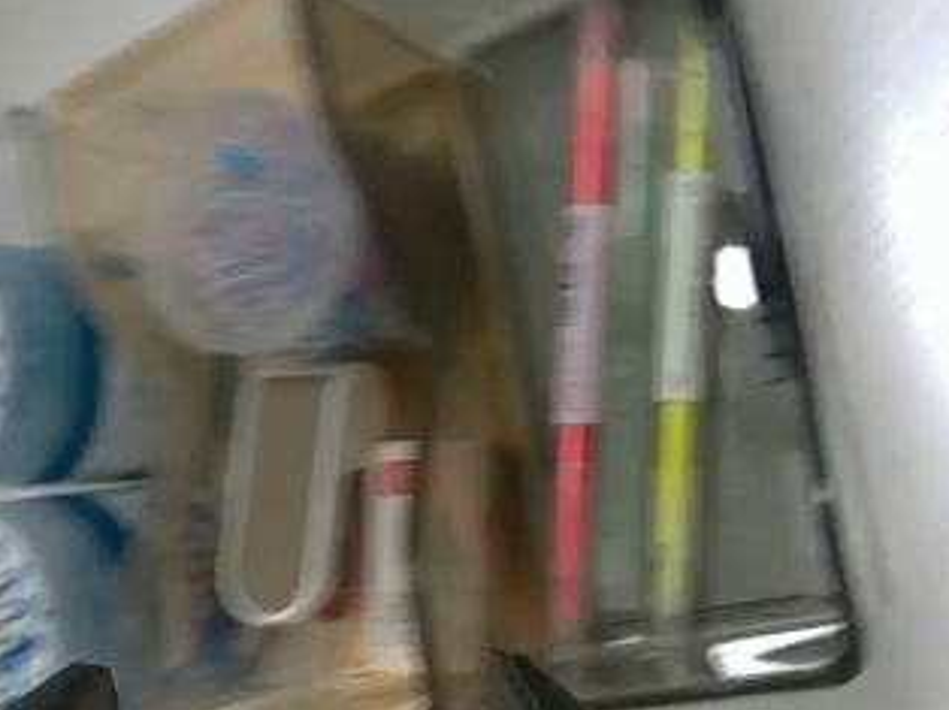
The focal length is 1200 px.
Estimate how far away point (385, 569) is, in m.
0.29
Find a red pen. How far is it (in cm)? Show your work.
Position in the image: (593, 107)
Endpoints: (564, 642), (598, 2)
Apparent size = √((598 - 564)² + (642 - 2)²) = 641 px
Physical size ≈ 14.7 cm
Depth = focal length × physical size / apparent size = 1200 × 14.7 / 641 = 27.5 cm
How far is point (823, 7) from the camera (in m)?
0.24
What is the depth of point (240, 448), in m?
0.29
